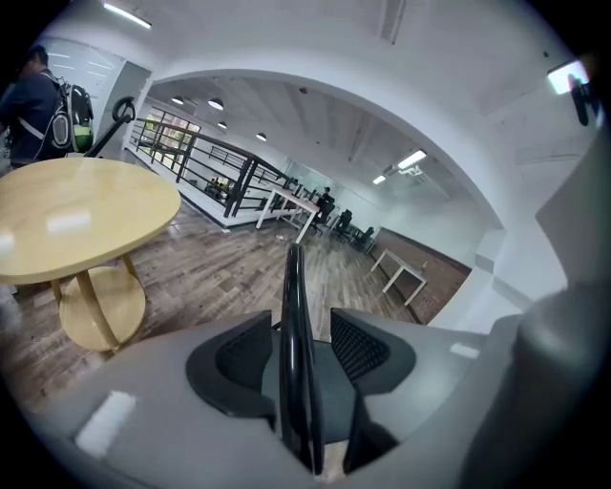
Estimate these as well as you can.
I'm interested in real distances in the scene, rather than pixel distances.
Straight-line distance, pixel (326, 215) to pixel (228, 138)?
approx. 6.07 m
Straight-line distance, pixel (209, 251) to pixel (338, 300)?
approx. 1.54 m
Straight-line distance, pixel (323, 271) to pixel (175, 203)?
approx. 2.09 m
From the camera, how far is pixel (228, 138)?
approx. 5.60 m
Let me know whether pixel (326, 215) is farther from the camera than 8 m. (Y/N)
N
How far away does pixel (338, 300) sit from the point where this was shot?
approx. 1.67 m
In this image, which is closer: pixel (323, 271) or pixel (175, 203)?
pixel (175, 203)
